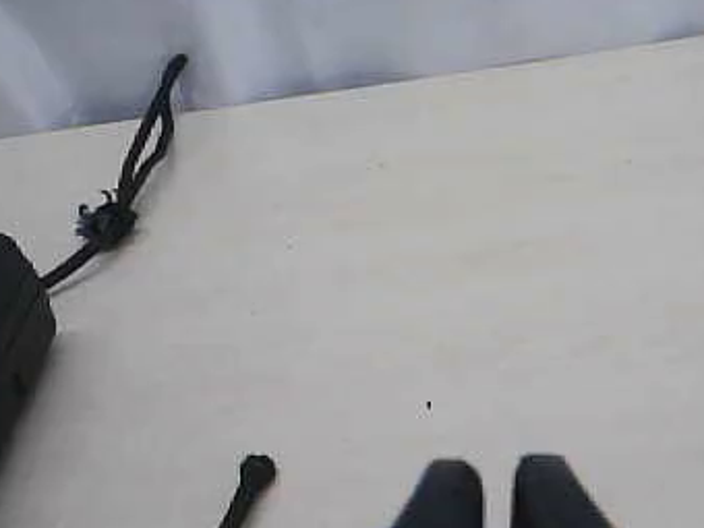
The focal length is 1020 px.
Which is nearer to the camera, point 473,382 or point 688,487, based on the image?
point 688,487

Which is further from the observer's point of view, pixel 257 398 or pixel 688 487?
pixel 257 398

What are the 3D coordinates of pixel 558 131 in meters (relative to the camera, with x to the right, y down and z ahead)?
(0.121, -0.078, 0.595)

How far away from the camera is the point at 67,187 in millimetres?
673

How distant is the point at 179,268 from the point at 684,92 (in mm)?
314

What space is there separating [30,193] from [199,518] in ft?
1.161

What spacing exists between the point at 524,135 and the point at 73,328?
273 mm

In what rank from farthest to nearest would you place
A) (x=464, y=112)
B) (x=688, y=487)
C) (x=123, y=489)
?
(x=464, y=112), (x=123, y=489), (x=688, y=487)

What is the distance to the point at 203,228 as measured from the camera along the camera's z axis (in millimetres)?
586

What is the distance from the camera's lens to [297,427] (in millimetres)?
419

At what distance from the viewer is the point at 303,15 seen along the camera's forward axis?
0.693 metres

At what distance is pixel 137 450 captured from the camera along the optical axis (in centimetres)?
43.1

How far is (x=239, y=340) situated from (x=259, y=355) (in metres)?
0.018

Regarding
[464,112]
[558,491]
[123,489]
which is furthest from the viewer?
[464,112]

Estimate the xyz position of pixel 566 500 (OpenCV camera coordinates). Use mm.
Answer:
(22, 24, 101)

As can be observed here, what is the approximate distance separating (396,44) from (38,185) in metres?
0.250

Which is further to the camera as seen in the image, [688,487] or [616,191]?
[616,191]

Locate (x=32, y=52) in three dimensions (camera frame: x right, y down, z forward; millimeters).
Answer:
(-217, -144, 738)

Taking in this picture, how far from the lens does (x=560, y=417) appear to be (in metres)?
0.388

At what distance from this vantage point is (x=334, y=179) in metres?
0.605

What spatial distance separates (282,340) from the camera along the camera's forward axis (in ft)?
1.556

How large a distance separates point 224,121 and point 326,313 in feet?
0.889

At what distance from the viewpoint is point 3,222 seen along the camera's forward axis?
0.647m
